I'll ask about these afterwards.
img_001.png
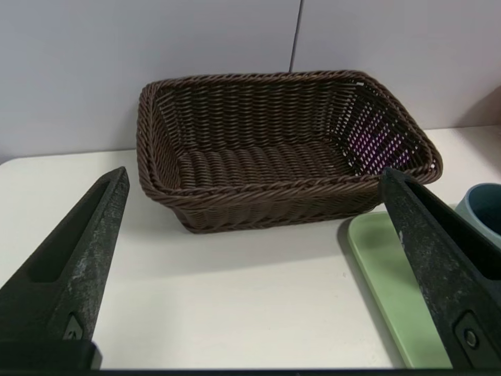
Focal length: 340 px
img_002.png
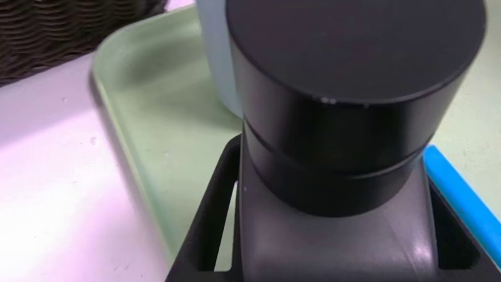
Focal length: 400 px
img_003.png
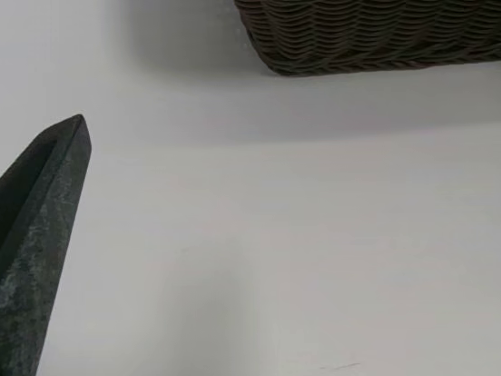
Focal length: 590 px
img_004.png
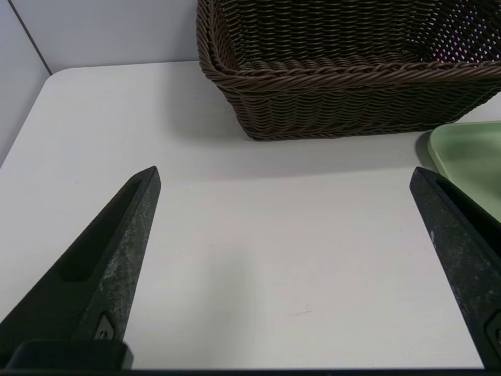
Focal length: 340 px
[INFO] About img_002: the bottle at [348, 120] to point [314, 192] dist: 2.0cm
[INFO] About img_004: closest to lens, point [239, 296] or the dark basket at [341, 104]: point [239, 296]
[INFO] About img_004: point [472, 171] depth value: 31.2cm
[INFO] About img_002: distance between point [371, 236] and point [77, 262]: 17.7cm
